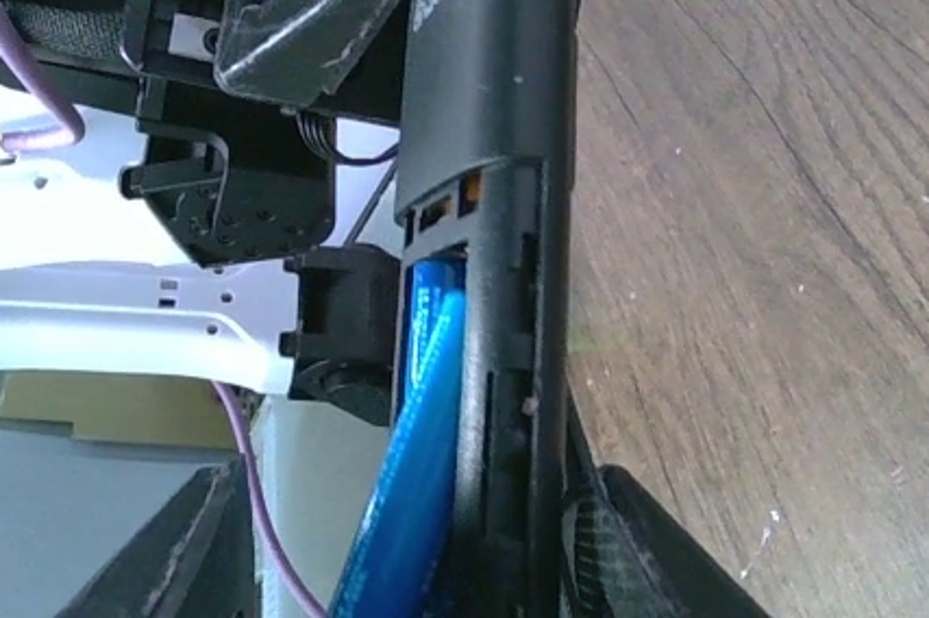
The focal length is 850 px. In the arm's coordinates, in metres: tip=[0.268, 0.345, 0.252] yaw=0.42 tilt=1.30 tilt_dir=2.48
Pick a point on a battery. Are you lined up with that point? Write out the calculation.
Battery: pixel (379, 599)
Spot straight below the gripper: (449, 515)
Error right in the picture ≈ -0.002 m
Error up in the picture ≈ -0.009 m
Picture right, in the arm's axes = (cos(yaw), sin(yaw)) = (cos(0.42), sin(0.42)) = (0.913, 0.408)
Picture up, in the arm's axes = (-sin(yaw), cos(yaw)) = (-0.408, 0.913)
Move = error right · picture right + error up · picture up = -0.002 · (0.913, 0.408) + (-0.009) · (-0.408, 0.913) = (0.002, -0.009) m
New position = tip + move = (0.268, 0.345) + (0.002, -0.009) = (0.270, 0.336) m
Distance to move = √(0.002² + (-0.009)²) = 0.009 m
Lined up (within 0.02 m)? 0.009 < 0.02, so yes
